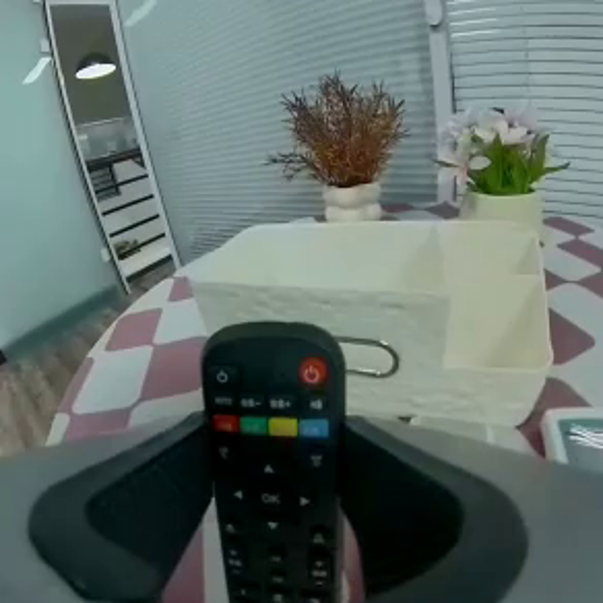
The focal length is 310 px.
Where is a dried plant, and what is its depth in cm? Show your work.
Position in the image: (347, 131)
Endpoints: (287, 117), (393, 147)
Apparent size = √((393 − 287)² + (147 − 117)²) = 110 px
Real size ≈ 18.0 cm
Distance = focal length × real size / apparent size = 310 × 18.0 / 110 = 50.7 cm
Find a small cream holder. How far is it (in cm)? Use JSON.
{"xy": [434, 310], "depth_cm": 15.1}
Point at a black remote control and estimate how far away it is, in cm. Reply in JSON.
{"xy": [273, 381], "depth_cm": 9.1}
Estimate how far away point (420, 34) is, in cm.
51.2
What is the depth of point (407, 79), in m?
0.569
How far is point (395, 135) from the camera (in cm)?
47.7
